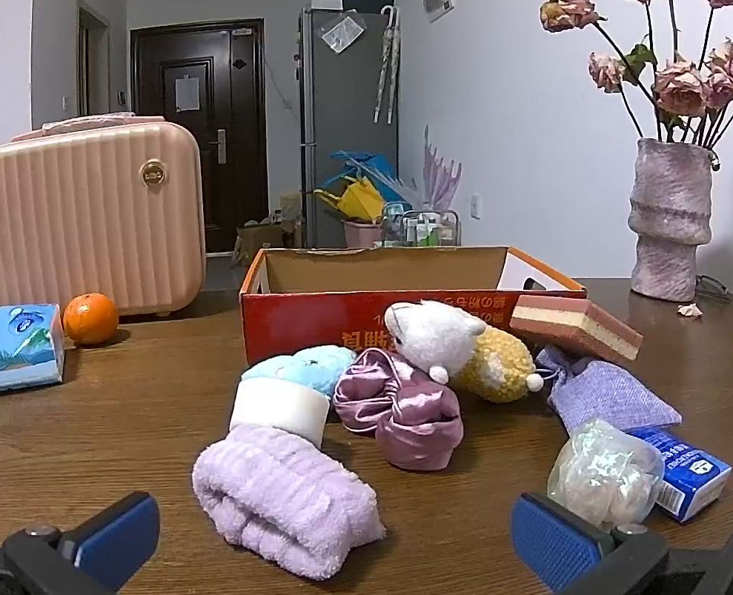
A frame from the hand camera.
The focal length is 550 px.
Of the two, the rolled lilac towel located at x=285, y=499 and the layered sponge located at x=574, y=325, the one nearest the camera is the rolled lilac towel.
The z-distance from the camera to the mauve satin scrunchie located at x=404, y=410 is 0.325 m.
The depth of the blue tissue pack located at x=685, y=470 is 0.284 m.
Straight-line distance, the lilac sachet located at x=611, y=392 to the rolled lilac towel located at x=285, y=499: 0.251 m.
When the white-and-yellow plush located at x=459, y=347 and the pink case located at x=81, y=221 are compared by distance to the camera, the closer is the white-and-yellow plush.
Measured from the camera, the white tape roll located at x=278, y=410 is 0.317 m away.
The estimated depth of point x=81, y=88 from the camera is 3.288 m.
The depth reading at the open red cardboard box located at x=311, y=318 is 0.489 m.
